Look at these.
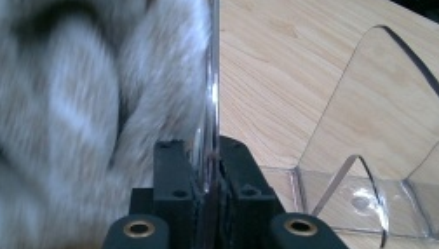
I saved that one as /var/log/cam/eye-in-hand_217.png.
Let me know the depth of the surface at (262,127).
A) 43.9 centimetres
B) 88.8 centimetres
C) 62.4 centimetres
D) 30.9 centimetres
D)
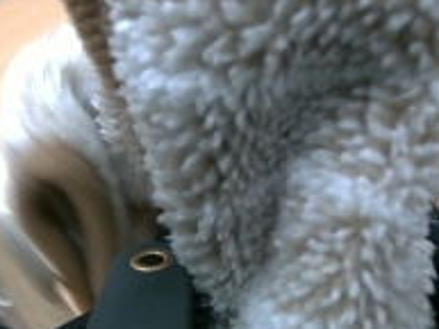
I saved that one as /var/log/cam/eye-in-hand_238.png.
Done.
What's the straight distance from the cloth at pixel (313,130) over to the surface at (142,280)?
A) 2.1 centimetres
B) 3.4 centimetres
B)
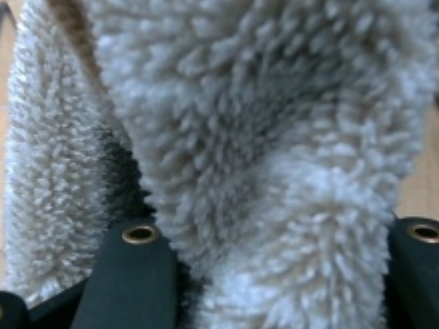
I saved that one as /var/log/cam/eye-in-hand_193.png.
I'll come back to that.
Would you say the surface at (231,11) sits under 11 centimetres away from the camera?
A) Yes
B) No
A)
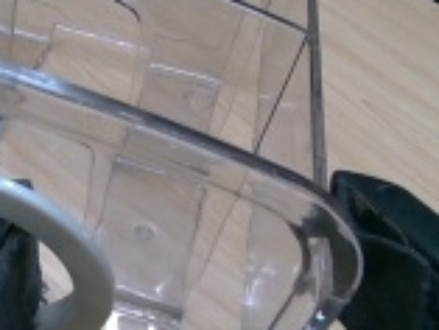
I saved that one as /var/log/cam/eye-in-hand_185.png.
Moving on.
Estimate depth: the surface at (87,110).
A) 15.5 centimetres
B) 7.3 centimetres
B)
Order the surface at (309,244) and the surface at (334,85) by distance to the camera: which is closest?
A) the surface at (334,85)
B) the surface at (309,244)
B)
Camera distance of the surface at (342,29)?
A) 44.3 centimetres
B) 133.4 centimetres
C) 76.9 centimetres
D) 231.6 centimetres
A)
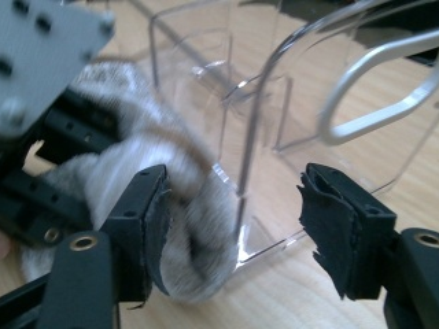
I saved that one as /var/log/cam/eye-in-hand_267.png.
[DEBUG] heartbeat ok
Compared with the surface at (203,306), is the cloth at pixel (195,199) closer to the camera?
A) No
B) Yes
B)
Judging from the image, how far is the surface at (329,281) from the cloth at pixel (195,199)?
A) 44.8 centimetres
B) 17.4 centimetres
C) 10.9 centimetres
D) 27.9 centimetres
C)
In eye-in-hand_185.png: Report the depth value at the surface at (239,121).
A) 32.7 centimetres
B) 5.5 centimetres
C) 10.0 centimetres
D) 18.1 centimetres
A)
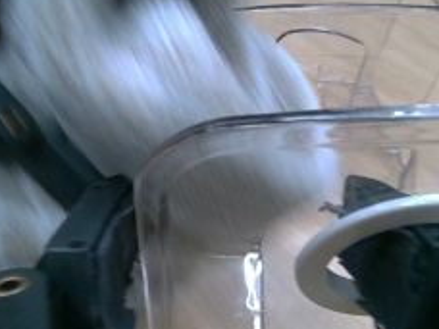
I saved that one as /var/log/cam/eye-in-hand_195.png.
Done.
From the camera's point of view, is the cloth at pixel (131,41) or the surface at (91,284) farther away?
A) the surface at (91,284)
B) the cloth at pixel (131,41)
B)
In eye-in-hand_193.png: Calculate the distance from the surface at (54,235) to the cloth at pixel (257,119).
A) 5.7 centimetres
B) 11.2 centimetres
A)
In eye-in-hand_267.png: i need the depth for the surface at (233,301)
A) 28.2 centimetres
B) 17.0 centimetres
B)
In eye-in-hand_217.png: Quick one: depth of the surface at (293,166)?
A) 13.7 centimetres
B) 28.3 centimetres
B)
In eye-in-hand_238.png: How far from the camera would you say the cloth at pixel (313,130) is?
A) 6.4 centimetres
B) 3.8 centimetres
A)
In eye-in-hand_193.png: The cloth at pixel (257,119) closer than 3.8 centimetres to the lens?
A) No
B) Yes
A)
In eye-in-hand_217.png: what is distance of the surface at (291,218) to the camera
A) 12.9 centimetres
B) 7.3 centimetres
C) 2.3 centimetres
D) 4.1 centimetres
B)
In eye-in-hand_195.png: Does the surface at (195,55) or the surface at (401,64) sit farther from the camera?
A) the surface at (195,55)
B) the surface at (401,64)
B)
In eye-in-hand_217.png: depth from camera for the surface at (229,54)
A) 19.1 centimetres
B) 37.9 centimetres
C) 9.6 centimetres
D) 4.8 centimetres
B)
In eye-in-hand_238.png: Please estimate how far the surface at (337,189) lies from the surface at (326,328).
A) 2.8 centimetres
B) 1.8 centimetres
B)
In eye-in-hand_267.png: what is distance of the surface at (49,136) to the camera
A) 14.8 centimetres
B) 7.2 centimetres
A)
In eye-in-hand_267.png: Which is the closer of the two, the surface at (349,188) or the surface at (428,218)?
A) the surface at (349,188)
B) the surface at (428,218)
A)
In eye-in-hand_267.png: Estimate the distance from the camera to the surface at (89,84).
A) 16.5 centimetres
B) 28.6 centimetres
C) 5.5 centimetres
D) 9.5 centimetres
A)
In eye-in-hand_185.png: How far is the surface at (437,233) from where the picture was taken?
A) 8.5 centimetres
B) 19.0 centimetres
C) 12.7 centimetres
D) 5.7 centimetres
A)
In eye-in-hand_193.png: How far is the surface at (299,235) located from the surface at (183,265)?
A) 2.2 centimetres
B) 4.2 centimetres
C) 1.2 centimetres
A)
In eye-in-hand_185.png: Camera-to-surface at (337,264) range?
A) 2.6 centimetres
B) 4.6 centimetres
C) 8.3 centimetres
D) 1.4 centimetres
C)
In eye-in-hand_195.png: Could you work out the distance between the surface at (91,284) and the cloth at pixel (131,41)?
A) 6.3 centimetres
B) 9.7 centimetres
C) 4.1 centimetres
A)
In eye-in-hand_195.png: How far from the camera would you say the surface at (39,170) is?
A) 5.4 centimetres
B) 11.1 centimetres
B)
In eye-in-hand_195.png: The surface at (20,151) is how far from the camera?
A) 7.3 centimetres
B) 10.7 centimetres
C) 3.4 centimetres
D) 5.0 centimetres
B)
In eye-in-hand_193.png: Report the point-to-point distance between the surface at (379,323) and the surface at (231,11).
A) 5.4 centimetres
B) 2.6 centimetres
A)
